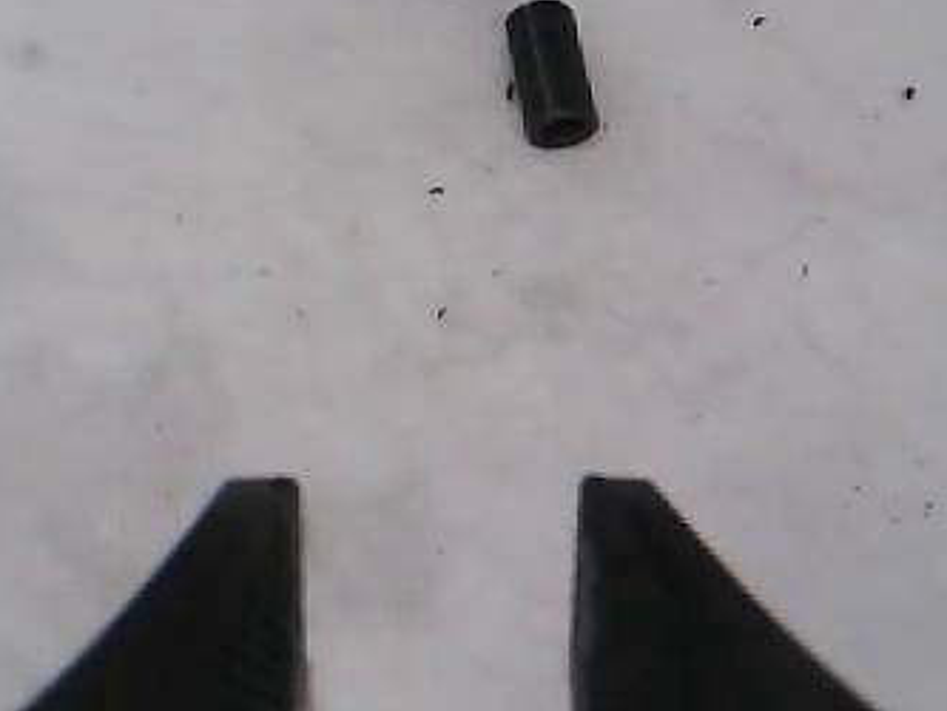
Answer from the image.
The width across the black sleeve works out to 1.7 cm.
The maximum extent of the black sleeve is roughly 3.6 cm.
